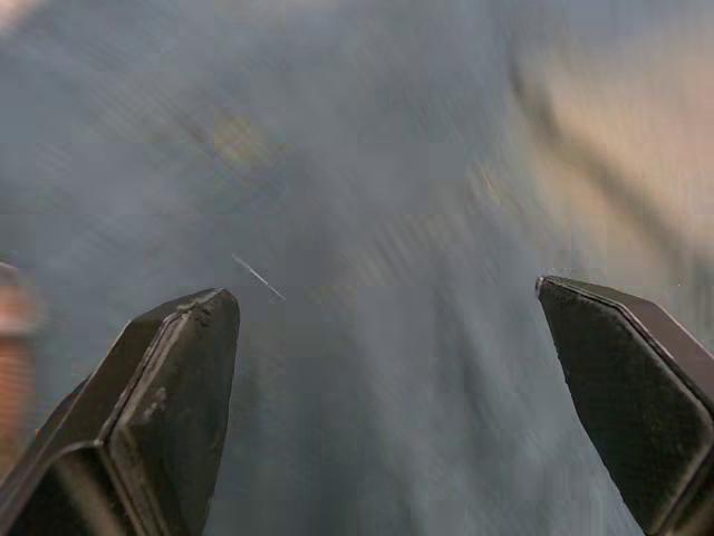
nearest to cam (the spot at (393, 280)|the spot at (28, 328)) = spot at (393, 280)
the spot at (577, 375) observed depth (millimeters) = 87
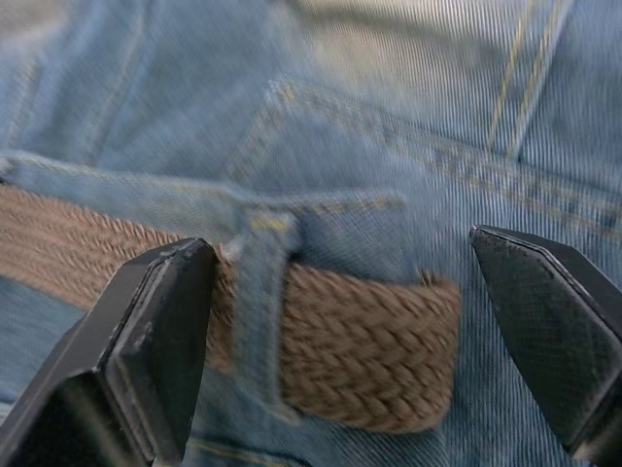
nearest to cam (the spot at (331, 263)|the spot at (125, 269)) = spot at (125, 269)
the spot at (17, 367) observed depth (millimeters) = 121
